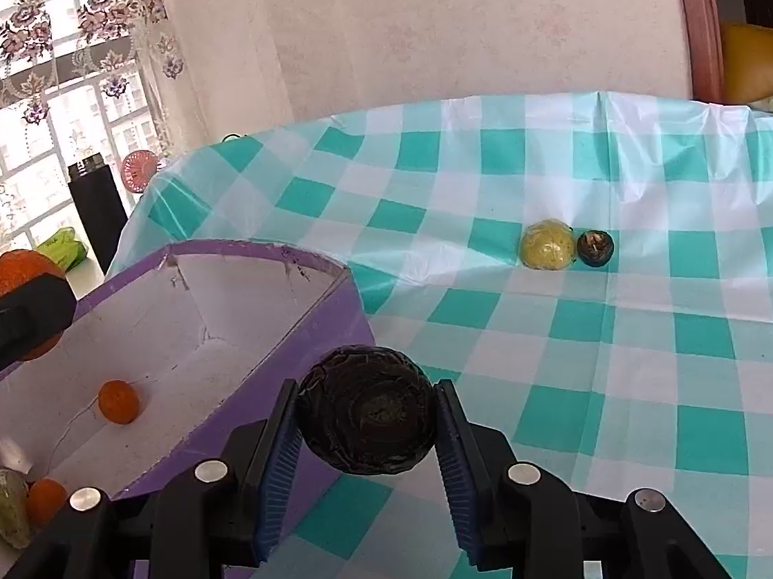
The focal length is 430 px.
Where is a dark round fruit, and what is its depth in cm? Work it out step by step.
Location: (365, 401)
Opposite edges: (366, 346), (366, 474)
Size in the image = 474 - 346 = 128 px
Physical size ~ 3.5 cm
Distance from the camera = focal length * physical size / size in the image = 430 * 3.5 / 128 = 11.8 cm
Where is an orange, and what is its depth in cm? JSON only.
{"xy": [119, 401], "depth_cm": 33.8}
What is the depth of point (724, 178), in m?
0.334
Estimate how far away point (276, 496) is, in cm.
8.2
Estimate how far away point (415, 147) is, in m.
0.536
